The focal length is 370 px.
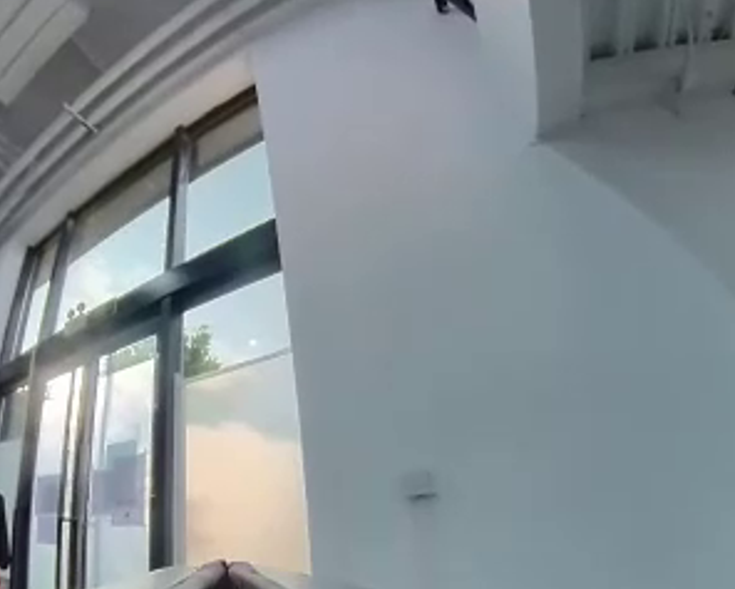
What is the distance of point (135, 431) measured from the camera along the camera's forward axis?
6.057 ft

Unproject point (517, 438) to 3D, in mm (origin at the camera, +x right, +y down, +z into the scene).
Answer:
(461, 397, 1093)

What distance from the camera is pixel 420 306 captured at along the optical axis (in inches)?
54.20

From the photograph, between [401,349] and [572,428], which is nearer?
[572,428]

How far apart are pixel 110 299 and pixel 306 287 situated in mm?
1864

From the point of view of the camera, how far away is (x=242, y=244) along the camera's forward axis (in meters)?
2.19

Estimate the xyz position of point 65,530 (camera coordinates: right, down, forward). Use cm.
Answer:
(-186.0, 150.0, 154.9)

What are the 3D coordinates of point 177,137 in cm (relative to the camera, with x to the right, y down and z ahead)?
(-169.1, -159.2, 327.8)

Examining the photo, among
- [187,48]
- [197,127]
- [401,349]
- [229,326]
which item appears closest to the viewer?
[401,349]

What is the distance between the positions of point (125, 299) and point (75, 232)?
199.8 cm

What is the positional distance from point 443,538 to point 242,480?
1.01 meters

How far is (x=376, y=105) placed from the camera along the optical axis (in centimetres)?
196.6

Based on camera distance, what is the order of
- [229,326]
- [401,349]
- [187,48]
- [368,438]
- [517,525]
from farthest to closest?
[187,48] → [229,326] → [401,349] → [368,438] → [517,525]

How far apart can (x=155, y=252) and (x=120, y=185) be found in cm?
154.7

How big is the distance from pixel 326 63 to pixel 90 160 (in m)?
2.73

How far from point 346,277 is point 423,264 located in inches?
11.57

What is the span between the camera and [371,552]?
1008 mm

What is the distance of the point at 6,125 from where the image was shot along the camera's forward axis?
313.6 centimetres

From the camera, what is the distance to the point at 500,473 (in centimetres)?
105.7

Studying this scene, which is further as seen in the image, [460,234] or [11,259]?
[11,259]

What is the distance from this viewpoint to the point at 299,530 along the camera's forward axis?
4.535ft

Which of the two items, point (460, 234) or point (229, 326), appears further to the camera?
point (229, 326)

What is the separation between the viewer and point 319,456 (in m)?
1.20
